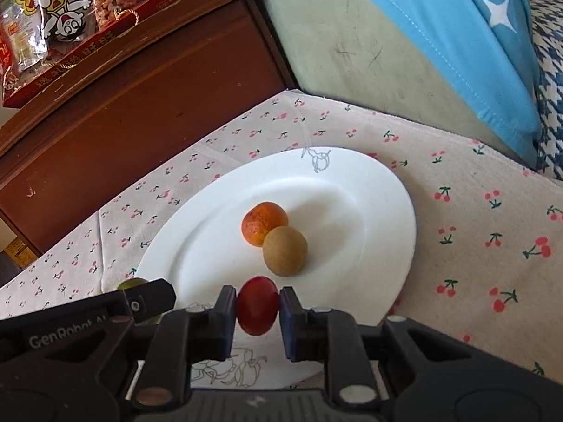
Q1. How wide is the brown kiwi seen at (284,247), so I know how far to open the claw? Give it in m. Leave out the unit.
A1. 0.026

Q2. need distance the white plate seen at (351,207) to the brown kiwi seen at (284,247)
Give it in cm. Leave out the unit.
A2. 5.8

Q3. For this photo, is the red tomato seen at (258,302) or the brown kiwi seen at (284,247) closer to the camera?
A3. red tomato

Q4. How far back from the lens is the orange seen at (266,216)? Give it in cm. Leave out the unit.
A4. 21.7

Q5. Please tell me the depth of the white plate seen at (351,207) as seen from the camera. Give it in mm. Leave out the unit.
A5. 220

